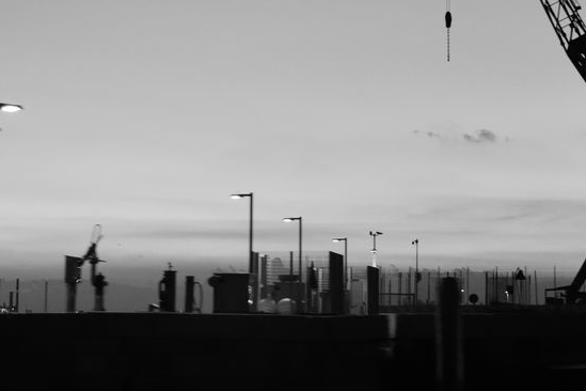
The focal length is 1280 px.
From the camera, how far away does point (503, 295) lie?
7742 cm

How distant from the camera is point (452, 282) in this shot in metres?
22.8

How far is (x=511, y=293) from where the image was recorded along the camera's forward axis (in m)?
68.3

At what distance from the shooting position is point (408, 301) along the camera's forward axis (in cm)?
6890

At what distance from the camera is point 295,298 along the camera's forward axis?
5828 cm

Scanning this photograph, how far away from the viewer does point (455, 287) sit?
23171 millimetres

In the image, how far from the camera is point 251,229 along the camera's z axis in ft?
220

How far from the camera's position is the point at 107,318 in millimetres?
25587
